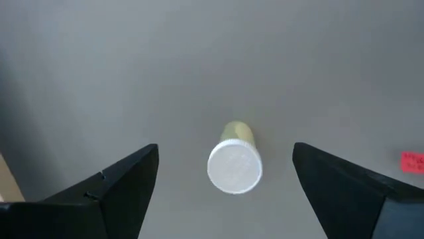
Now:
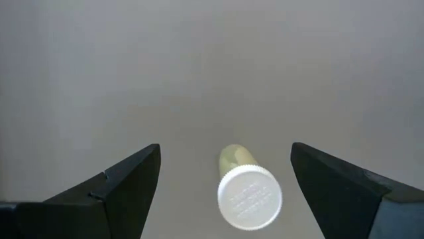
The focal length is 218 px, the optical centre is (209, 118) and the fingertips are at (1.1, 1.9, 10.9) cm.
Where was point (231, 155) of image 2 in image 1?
[232, 131]
